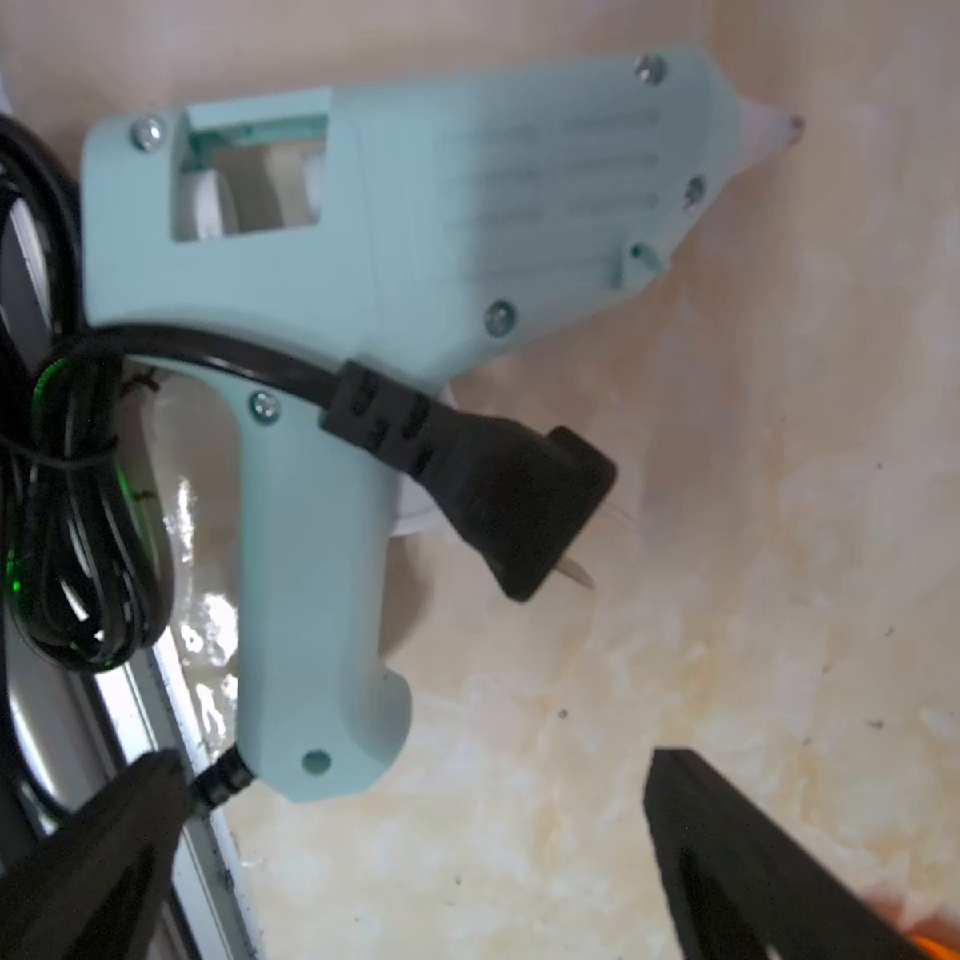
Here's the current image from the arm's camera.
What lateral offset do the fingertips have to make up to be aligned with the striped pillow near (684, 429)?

not in this picture

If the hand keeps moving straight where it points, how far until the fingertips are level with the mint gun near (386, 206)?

2.3 cm

